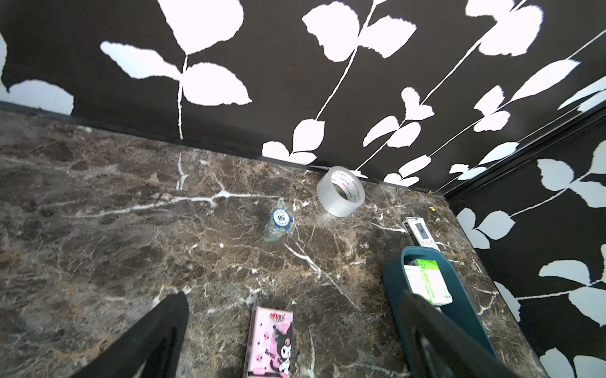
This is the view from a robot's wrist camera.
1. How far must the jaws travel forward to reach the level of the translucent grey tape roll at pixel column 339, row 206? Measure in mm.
313 mm
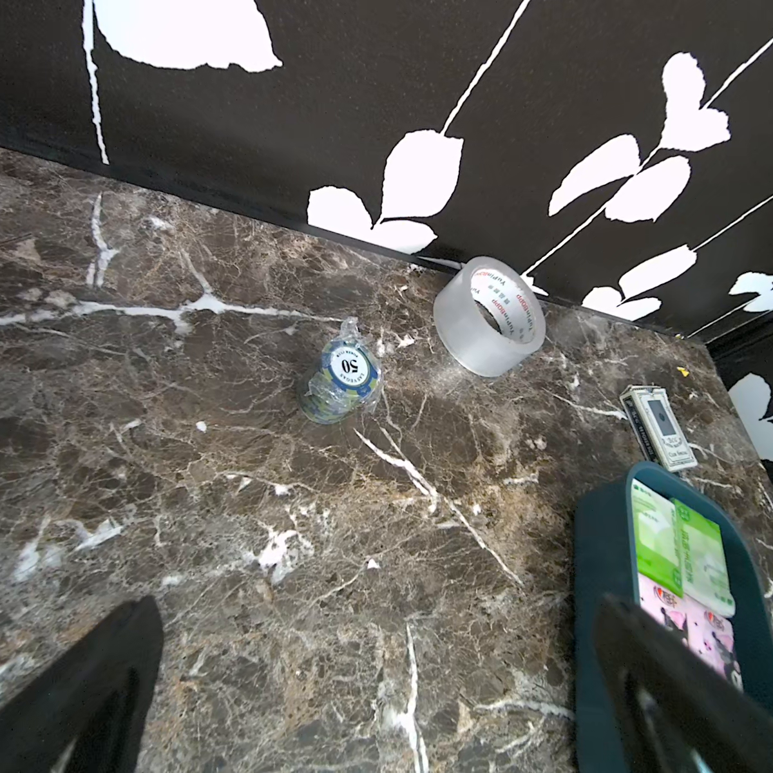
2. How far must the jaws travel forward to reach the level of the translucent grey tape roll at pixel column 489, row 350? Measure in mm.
290 mm
